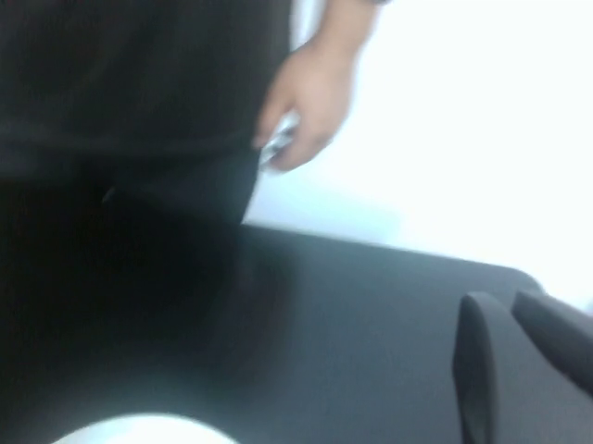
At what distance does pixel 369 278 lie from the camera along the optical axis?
0.591m

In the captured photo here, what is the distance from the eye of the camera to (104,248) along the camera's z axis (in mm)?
560

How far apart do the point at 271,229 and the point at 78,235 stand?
0.203 m

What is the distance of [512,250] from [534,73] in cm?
22.2

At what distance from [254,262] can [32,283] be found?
0.678 ft

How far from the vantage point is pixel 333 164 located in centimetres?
63.9

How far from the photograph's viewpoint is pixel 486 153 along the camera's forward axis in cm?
61.3

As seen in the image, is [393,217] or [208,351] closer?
[208,351]

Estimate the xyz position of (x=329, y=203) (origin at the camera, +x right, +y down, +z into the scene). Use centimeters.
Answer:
(4.1, -3.7, 66.9)

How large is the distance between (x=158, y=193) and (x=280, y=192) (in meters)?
0.140

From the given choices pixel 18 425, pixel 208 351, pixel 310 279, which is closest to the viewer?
pixel 18 425

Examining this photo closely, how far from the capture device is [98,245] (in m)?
0.562

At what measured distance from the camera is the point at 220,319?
1.668 ft

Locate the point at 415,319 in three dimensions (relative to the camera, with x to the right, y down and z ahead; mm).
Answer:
(118, 84, 552)

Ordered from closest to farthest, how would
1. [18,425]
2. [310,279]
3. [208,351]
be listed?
[18,425]
[208,351]
[310,279]

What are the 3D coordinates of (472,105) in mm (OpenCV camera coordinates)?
(182, -132, 582)

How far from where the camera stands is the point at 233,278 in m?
0.556

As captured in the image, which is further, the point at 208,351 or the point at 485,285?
the point at 485,285

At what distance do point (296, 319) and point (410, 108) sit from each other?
0.251m

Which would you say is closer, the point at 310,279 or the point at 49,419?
the point at 49,419

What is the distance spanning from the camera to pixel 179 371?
0.455m

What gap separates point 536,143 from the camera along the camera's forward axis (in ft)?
1.975

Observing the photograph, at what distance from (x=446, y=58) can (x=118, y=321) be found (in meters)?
0.396
